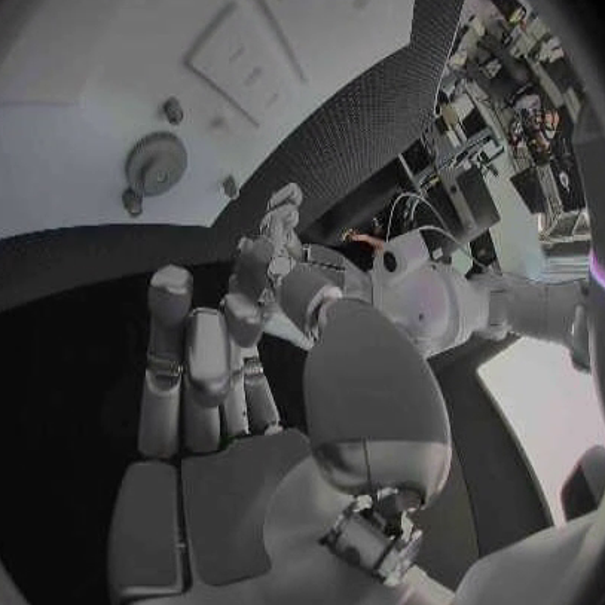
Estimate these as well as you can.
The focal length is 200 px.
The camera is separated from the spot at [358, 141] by 14.8 inches.
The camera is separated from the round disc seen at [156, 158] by 5.2 inches.
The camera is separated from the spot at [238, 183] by 10.9 inches.
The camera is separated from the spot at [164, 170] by 5.7 inches.
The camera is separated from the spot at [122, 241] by 7.7 inches.
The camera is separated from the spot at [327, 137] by 12.0 inches.
